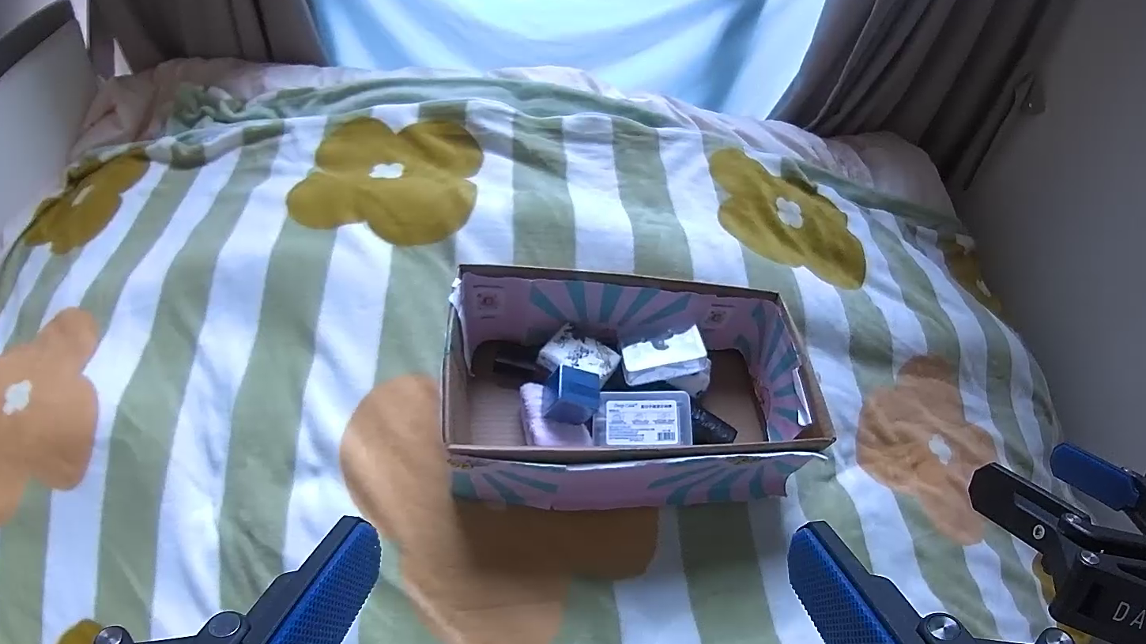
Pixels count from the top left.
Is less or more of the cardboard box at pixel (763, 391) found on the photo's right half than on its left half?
More.
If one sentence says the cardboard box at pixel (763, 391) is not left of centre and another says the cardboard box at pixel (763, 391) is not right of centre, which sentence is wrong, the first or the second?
The second.
